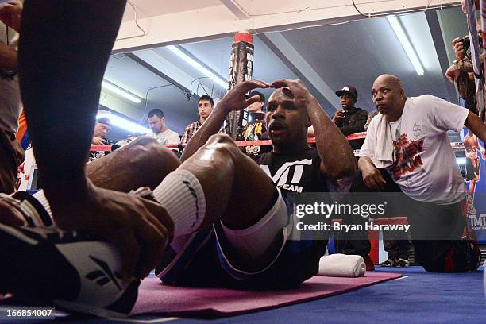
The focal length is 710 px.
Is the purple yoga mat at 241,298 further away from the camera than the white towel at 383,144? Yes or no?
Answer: No
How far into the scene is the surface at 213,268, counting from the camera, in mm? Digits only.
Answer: 2998
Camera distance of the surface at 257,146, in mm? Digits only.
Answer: 6237
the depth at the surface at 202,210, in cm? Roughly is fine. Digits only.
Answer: 242
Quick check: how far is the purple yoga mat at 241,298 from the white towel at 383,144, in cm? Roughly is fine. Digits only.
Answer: 245
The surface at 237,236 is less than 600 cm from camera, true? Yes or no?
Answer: Yes
